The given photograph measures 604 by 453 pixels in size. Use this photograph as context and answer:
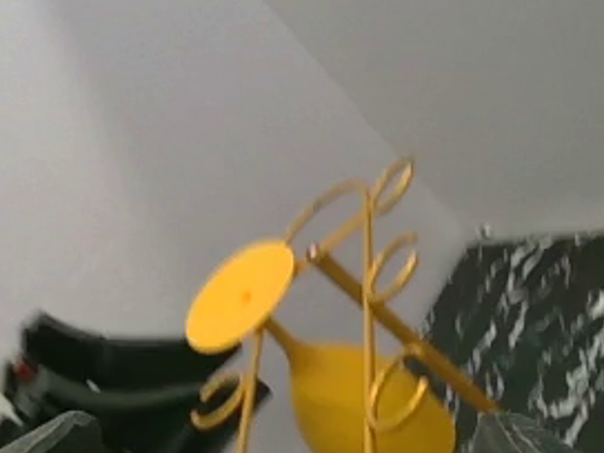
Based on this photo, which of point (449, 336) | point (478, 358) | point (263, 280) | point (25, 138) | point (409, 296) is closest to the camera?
point (263, 280)

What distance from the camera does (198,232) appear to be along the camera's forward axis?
0.880 meters

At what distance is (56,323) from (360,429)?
0.188 meters

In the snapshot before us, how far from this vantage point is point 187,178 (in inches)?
34.54

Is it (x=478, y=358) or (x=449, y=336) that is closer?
(x=478, y=358)

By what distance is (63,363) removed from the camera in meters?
0.499

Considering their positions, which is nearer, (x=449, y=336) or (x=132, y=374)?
(x=132, y=374)

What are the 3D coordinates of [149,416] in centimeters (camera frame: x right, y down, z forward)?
(-7.8, 9.7, 44.1)

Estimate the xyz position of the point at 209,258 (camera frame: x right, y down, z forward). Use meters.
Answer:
(-0.092, 0.034, 0.884)

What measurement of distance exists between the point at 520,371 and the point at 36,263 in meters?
0.454

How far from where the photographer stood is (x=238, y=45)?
920 mm

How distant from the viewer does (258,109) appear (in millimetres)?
927

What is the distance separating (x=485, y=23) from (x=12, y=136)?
0.432 meters

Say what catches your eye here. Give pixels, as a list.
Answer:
- hanging glass (369,414)

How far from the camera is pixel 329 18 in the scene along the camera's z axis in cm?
91.1

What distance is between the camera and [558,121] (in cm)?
83.5

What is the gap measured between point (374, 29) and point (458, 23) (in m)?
0.098

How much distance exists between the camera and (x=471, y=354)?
0.872 metres
